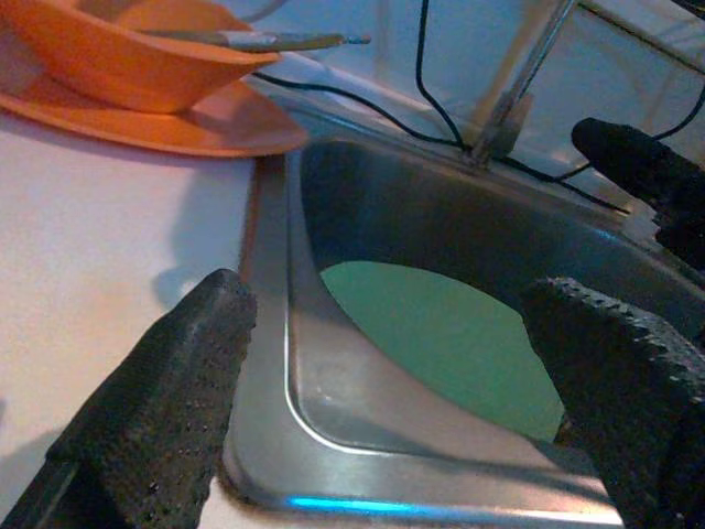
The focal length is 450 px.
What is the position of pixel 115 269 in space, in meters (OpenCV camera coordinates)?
(-0.087, 0.000, 0.163)

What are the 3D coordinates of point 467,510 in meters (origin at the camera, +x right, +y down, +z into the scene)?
(0.037, 0.077, 0.140)

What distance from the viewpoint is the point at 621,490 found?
71mm

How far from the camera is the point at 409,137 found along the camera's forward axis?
1.690ft

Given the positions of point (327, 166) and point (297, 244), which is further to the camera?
point (327, 166)

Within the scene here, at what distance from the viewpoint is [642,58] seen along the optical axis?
1.723ft

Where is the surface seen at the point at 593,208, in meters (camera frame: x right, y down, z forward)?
(0.329, -0.084, 0.593)

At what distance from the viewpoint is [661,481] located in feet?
0.208

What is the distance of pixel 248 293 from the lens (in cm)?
9.8

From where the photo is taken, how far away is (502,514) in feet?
0.472

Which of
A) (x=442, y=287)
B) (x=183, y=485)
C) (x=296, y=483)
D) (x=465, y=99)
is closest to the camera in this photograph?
(x=183, y=485)

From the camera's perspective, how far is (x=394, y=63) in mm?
497

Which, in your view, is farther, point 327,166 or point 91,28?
point 327,166

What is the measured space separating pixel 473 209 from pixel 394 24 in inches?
8.69

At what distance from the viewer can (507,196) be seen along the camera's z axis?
1.684 ft

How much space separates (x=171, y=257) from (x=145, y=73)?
0.413 feet

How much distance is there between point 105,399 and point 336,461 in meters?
0.089

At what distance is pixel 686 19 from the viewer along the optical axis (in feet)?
1.592

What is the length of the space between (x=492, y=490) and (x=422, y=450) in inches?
1.07

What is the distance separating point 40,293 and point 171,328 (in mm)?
95

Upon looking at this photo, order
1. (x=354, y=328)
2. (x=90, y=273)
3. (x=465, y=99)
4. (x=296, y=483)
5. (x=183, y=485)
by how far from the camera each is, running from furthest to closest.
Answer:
(x=465, y=99)
(x=354, y=328)
(x=90, y=273)
(x=296, y=483)
(x=183, y=485)

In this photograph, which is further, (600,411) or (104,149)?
(104,149)
